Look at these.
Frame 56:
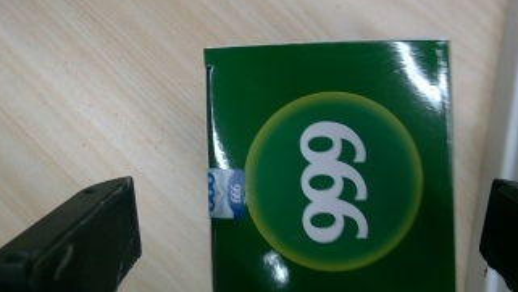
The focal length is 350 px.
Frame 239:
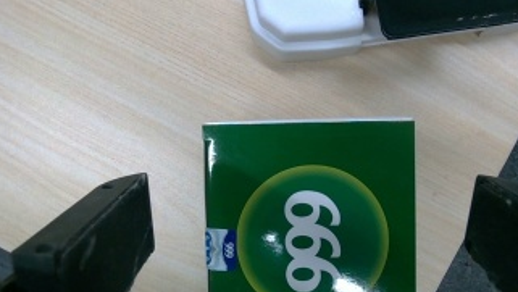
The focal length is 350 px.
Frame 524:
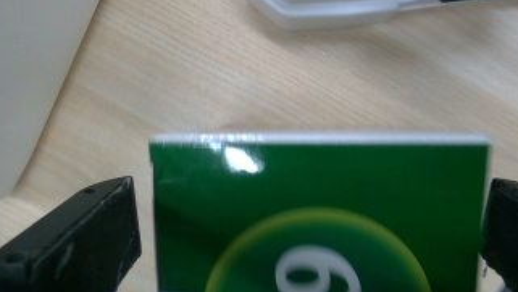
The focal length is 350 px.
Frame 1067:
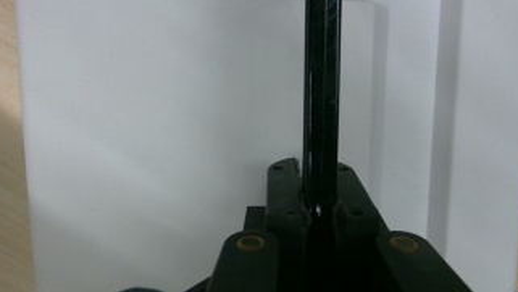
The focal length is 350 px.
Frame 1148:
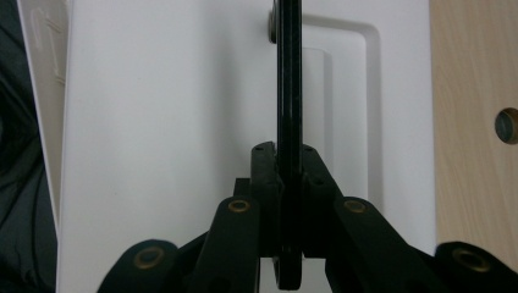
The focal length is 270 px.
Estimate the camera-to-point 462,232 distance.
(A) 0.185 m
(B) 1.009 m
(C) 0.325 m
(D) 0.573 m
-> (C) 0.325 m
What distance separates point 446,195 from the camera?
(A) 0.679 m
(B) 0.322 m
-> (B) 0.322 m
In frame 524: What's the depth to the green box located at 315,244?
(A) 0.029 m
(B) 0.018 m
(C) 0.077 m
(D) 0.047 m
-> (C) 0.077 m
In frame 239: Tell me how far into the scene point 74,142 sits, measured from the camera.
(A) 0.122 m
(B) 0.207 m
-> (B) 0.207 m
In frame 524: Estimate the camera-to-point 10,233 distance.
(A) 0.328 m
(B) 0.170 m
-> (B) 0.170 m
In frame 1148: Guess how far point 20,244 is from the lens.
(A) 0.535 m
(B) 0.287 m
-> (B) 0.287 m
